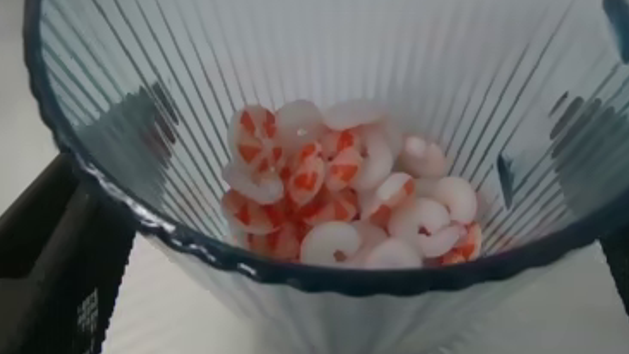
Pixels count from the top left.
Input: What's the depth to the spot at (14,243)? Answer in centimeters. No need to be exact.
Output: 9 centimeters
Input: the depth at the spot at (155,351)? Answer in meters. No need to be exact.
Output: 0.15 meters
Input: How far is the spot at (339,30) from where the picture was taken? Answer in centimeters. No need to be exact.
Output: 14 centimeters
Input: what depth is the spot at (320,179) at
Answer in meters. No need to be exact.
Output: 0.15 meters
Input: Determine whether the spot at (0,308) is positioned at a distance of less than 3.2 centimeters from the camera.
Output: nope
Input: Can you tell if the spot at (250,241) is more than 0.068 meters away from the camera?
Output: yep
